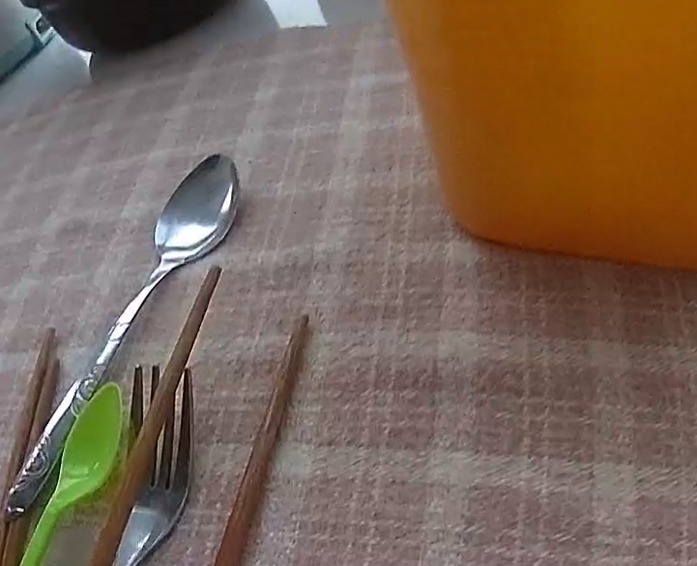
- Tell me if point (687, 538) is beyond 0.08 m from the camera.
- Yes
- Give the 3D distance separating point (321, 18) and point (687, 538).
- 0.329 m
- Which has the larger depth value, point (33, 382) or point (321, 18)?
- Point (321, 18)
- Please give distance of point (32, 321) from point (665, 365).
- 0.244 m
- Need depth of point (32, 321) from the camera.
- 0.233 m
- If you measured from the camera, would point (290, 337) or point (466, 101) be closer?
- Point (466, 101)
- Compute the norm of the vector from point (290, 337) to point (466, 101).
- 0.094 m
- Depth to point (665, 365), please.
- 0.166 m
